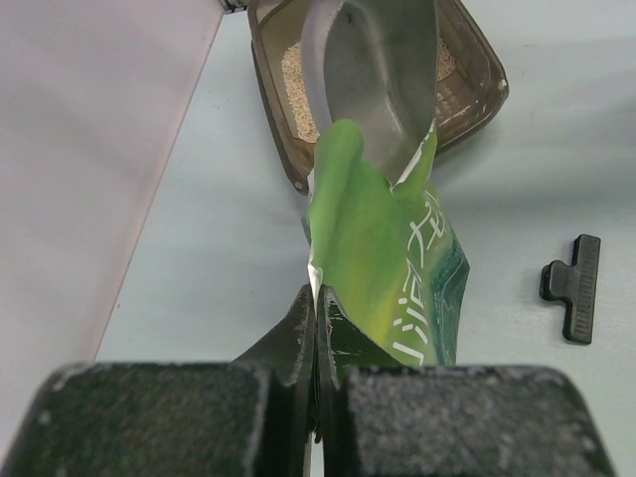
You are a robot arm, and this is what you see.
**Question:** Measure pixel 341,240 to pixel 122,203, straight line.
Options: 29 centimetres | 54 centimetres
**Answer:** 54 centimetres

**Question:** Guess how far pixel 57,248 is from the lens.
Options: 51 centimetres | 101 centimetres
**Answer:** 51 centimetres

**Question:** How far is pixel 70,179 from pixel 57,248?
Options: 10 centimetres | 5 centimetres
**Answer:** 10 centimetres

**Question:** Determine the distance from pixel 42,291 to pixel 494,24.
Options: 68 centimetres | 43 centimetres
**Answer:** 68 centimetres

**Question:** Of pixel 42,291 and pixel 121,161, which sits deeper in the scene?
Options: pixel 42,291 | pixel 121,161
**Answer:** pixel 121,161

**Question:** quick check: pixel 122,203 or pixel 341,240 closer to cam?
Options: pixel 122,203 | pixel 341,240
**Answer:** pixel 341,240

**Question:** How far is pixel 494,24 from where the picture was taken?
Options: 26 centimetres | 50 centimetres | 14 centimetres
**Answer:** 50 centimetres

